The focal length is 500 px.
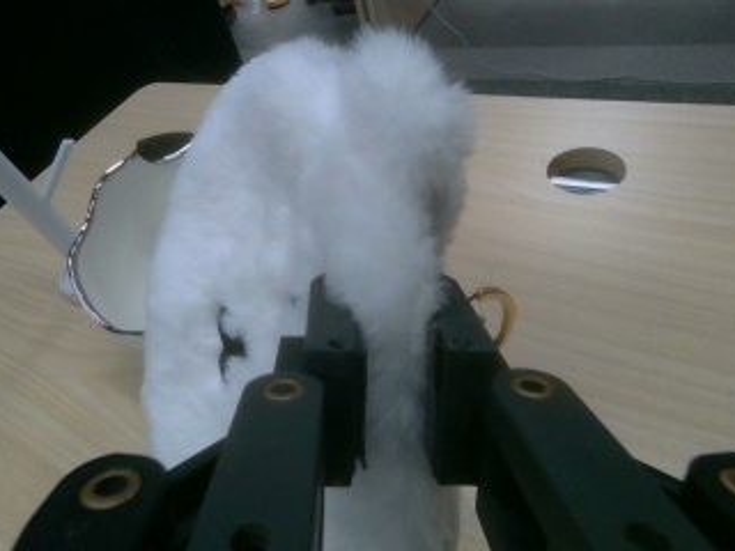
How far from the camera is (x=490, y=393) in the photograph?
7.3 centimetres

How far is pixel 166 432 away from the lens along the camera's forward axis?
0.518 ft

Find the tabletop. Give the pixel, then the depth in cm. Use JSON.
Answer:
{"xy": [584, 168], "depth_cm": 37.6}

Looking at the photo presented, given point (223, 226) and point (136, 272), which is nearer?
point (223, 226)

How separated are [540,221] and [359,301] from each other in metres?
0.28

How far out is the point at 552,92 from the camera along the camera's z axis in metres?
1.47

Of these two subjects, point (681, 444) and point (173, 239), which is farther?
point (681, 444)

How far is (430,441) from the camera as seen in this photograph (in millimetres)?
85

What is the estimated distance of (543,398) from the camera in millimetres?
70

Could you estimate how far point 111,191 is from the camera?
0.26 meters

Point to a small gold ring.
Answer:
(499, 311)

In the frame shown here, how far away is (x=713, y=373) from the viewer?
249mm

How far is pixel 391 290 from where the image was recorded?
8.6 centimetres

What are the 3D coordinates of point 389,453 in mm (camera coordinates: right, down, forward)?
(4, 31, 86)

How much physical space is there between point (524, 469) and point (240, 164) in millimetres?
92

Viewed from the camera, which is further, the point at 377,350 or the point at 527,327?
the point at 527,327

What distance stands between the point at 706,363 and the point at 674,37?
162.1cm

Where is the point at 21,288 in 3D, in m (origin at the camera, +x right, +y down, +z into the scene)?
(-0.306, 0.011, 0.420)

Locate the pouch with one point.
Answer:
(308, 230)
